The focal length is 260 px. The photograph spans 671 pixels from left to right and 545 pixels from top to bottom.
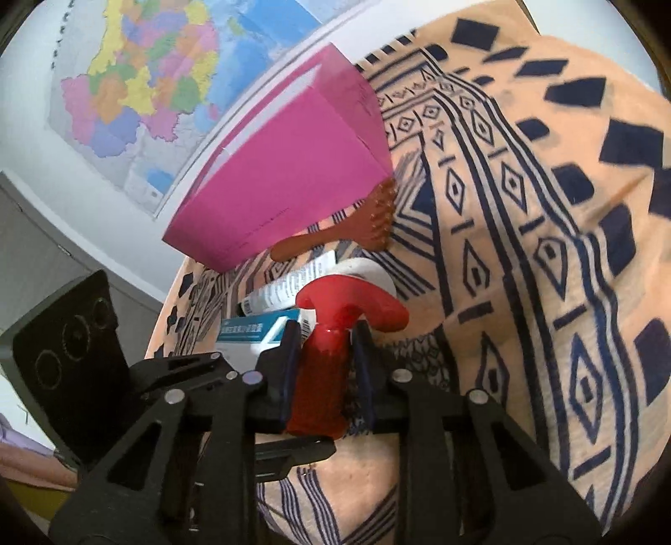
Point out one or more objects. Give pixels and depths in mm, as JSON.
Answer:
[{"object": "red corkscrew", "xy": [323, 373], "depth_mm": 107}]

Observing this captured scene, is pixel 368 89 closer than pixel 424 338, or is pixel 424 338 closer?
pixel 424 338

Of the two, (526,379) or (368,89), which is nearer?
(526,379)

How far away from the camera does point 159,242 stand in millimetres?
869

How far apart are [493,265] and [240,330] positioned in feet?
0.630

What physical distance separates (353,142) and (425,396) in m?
0.169

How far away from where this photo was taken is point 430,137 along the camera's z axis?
7.76 inches

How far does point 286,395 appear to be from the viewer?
0.242 feet

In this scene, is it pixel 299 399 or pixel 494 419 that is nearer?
pixel 494 419

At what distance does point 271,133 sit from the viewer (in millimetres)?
172

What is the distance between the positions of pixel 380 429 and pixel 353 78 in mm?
330

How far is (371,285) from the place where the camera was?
117 mm

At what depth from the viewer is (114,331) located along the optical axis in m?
0.116

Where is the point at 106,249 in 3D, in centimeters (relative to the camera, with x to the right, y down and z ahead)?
(-119.5, -7.7, 103.3)

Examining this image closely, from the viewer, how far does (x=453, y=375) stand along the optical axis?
9.7cm

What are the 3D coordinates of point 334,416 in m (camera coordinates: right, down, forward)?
(0.004, 0.070, 0.102)

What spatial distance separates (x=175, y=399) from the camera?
2.42 inches

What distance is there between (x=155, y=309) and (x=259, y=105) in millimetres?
1404
